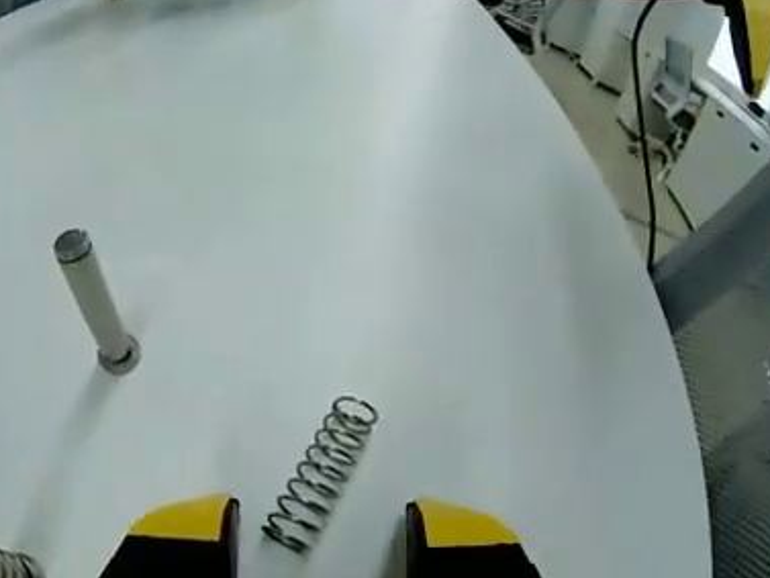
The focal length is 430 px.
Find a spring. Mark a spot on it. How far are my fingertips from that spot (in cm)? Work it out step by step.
Where the fingertips would meet: pixel (344, 507), depth ≈ 11.6 cm
Spring: pixel (317, 472), depth ≈ 12.9 cm
Ahead = object depth - fingertip depth = 12.9 - 11.6 = 1.3 cm
Right of the fingertips ≈ -0.8 cm
Down from the fingertips ≈ -0.6 cm
Distance = √(ahead² + right² + down²) = √(1.3² + (-0.8)² + (-0.6)²) = 1.6 cm
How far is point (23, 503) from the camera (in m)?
0.105
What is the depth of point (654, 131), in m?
2.330
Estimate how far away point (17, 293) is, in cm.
15.9
